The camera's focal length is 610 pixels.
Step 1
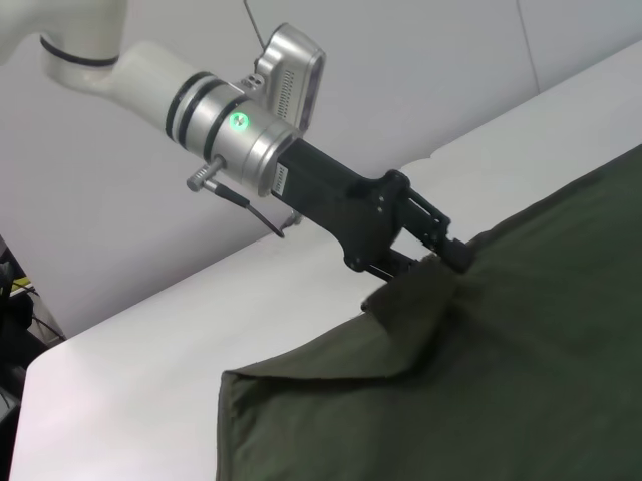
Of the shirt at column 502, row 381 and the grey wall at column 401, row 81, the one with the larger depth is the grey wall.
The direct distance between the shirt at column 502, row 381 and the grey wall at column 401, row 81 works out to 57 cm.
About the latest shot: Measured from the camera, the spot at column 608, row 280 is 44 cm away.
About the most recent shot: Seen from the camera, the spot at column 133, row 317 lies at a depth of 74 cm.
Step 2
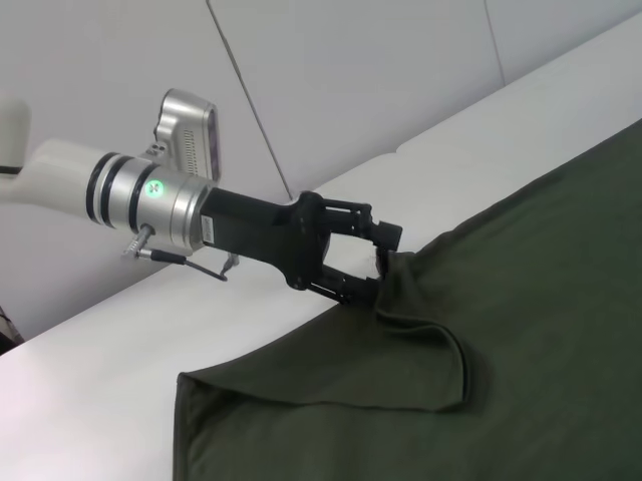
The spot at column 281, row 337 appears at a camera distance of 50 cm.
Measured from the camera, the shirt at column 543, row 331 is 40 cm away.
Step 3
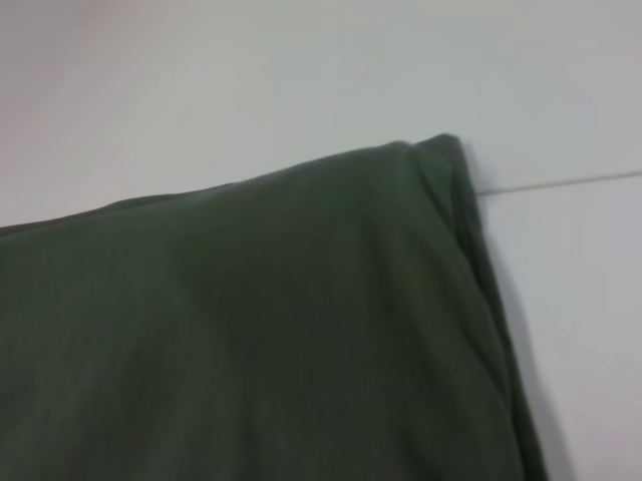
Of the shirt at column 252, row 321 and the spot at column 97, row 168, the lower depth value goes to the shirt at column 252, row 321.
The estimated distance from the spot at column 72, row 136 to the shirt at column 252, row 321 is 23 cm.
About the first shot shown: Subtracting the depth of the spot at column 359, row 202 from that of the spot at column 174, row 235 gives 39 cm.
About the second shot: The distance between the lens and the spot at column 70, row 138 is 73 cm.
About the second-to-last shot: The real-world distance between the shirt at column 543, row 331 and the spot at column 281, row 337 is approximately 21 cm.
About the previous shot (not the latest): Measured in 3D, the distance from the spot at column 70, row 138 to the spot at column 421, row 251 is 45 cm.
